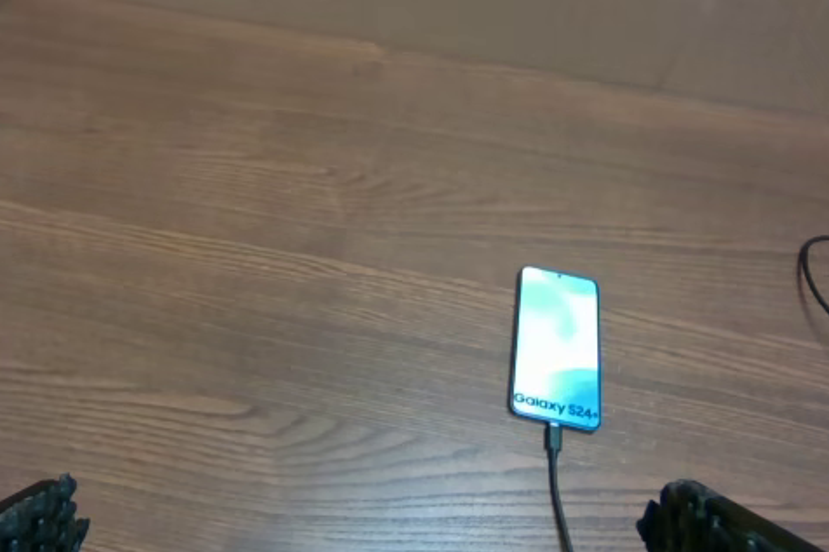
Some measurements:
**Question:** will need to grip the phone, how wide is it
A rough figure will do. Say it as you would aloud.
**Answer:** eight centimetres

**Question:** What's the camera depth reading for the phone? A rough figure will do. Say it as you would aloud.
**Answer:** forty-eight centimetres

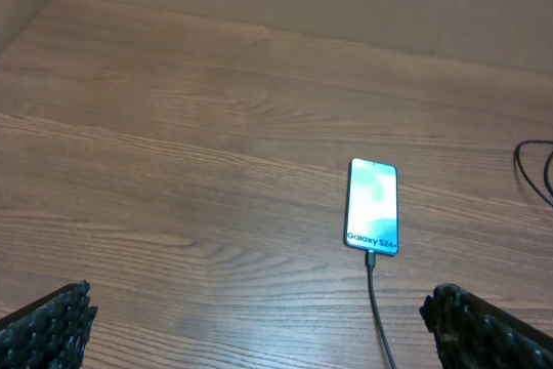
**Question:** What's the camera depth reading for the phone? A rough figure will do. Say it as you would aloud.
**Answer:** forty-nine centimetres

